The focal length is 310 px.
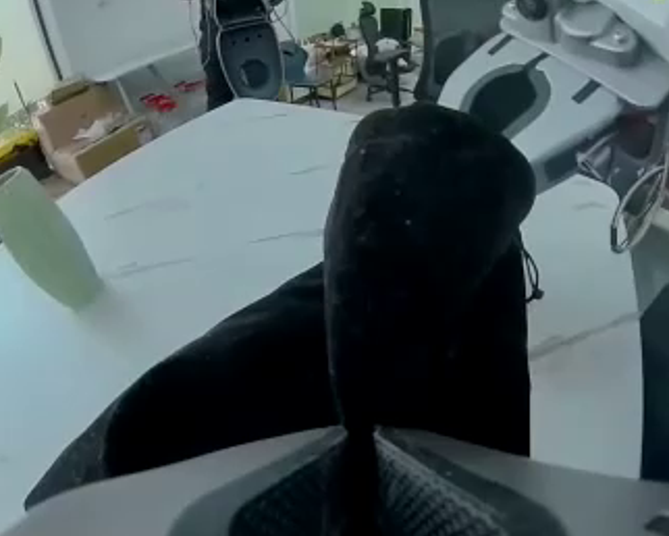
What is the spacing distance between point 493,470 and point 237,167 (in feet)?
1.367

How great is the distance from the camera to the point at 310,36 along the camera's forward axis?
3.406 m

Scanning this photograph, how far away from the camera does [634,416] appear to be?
15.0cm

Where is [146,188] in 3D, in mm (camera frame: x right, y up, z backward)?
(-252, 107, -385)

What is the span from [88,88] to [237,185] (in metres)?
2.046

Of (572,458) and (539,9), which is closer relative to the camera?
(539,9)

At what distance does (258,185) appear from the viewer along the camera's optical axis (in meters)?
0.364

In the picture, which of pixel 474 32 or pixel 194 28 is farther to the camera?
pixel 194 28

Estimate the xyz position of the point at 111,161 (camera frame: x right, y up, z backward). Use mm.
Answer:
(-1209, 575, -1479)

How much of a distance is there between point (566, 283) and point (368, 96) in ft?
13.910

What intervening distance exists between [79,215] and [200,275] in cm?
24.8

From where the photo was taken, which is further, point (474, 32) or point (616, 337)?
point (474, 32)

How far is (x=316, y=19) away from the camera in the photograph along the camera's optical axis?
3.344m

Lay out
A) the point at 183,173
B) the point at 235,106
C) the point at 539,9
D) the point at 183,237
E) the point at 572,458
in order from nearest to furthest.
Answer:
the point at 539,9 → the point at 572,458 → the point at 183,237 → the point at 183,173 → the point at 235,106

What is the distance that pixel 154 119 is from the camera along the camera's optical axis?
5.320 ft

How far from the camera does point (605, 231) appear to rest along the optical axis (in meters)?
0.279

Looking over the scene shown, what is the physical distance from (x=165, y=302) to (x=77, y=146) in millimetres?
1845

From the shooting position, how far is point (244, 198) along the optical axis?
0.347 meters

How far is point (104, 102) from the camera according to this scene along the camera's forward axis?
1601 millimetres

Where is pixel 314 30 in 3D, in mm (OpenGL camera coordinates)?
(-289, 2974, -3408)

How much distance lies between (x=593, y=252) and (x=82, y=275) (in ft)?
1.581

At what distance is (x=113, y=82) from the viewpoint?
5.196 feet

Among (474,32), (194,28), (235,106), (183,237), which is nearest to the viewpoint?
(183,237)
